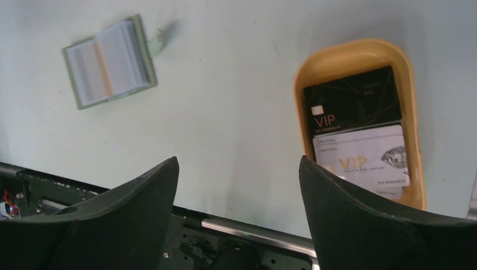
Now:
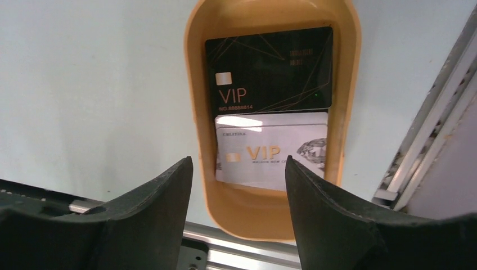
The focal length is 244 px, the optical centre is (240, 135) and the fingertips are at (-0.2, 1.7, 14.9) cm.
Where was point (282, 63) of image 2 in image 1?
[358, 94]
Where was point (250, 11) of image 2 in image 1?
[331, 66]
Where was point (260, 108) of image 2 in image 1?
[346, 128]
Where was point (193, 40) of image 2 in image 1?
[297, 88]
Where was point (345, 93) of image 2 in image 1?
[410, 108]
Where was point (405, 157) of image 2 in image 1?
out of view
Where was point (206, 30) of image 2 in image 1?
[304, 82]
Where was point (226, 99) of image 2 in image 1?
[320, 124]
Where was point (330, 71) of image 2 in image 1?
[396, 94]
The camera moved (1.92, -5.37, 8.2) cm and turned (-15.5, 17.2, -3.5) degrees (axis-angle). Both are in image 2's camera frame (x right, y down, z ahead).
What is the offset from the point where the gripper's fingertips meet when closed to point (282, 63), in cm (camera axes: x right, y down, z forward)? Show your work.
In image 1: (358, 94)
Lens distortion: small
With the camera's turn undone = (358, 94) rotated by (15.5, -17.2, 3.5) degrees = (286, 34)
Disparity in y = 34 - 63 = -29 px
Pixels from centre = 34 - 135 = -101 px
Depth = (focal length * move down - pixels from centre * move ahead) / disparity = (244 * (-5.37) - (-101) * 8.2) / (-29) = (-1310.28 - (-828.2)) / (-29) = -482.08 / (-29) = 16.6 cm
Right of the camera = (x - centre x) * depth / focal length = (282 - 240) * 16.6 / 244 = 2.9 cm
Down from the camera = (y - centre y) * depth / focal length = (63 - 135) * 16.6 / 244 = -4.9 cm
Offset = (right, down, depth) - fingertips = (2.9, -4.9, 16.6) - (-0.2, 1.7, 14.9) = (3.1, -6.6, 1.7) cm
Between the fingers? no
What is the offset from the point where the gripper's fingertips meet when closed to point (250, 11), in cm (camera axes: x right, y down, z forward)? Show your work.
In image 1: (331, 66)
Lens distortion: small, but there's too little parallax to triangulate reliably
Depth by eye: about 16.3 cm
Right of the camera = (x - centre x) * depth / focal length = (250 - 240) * 16.3 / 244 = 0.7 cm
Down from the camera = (y - centre y) * depth / focal length = (11 - 135) * 16.3 / 244 = -8.3 cm
Offset = (right, down, depth) - fingertips = (0.7, -8.3, 16.3) - (-0.2, 1.7, 14.9) = (0.9, -10.0, 1.4) cm
Between the fingers? no
